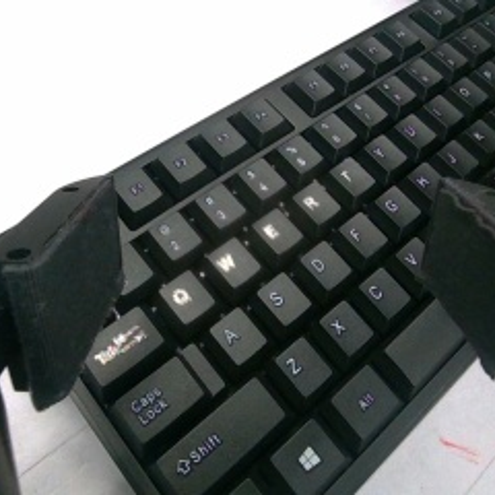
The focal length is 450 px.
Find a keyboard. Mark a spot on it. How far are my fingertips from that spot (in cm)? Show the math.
Where the fingertips would meet: pixel (263, 228), depth: about 10.8 cm
Keyboard: pixel (281, 351), depth: about 13.5 cm
Ahead = object depth - fingertip depth = 13.5 - 10.8 = 2.7 cm
Right of the fingertips: about 0.7 cm
Down from the fingertips: about 3.6 cm
Distance = sqrt(ahead^2 + right^2 + down^2) = sqrt(2.7^2 + 0.7^2 + 3.6^2) = 4.6 cm
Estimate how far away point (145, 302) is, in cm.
13.9
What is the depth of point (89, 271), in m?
0.090
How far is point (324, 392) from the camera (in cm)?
13.4
